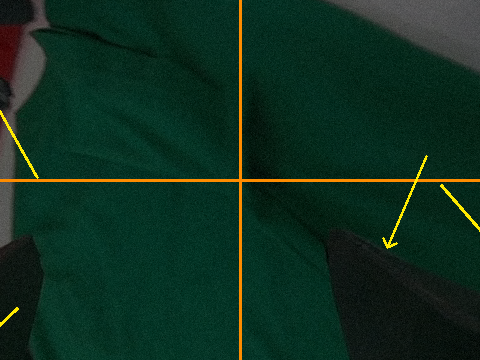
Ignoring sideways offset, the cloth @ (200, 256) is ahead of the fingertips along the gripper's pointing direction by 0.074 m.
